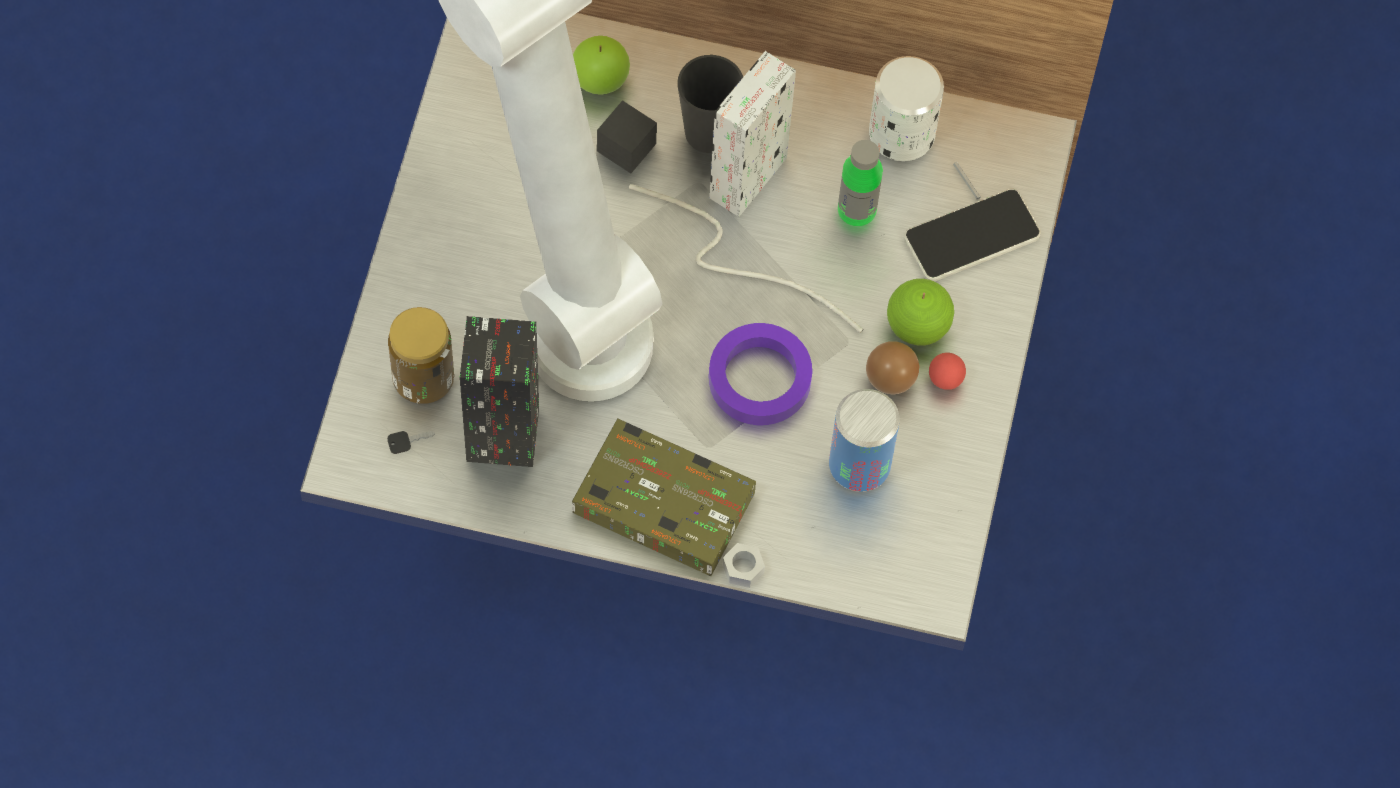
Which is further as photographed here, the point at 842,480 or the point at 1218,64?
the point at 1218,64

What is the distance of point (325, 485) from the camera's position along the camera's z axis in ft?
11.932

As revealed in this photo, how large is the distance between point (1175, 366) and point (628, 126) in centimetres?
103.8

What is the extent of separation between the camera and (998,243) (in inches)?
148.54

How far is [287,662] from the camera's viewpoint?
429.2 centimetres

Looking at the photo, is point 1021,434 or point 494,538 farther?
point 1021,434

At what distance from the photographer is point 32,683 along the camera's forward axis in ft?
14.013

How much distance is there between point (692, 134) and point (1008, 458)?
2.785 ft

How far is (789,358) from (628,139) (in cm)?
30.3

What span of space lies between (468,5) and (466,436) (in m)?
0.579

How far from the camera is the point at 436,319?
3.601 meters

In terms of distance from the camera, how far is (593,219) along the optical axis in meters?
3.459

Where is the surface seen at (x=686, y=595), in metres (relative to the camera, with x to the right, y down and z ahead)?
(-0.017, 0.253, 4.345)

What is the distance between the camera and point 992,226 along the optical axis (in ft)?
12.407

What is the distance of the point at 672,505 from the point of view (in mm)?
3602

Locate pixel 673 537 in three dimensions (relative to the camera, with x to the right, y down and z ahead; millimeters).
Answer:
(-28, 149, 3586)

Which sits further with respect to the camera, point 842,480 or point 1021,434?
point 1021,434
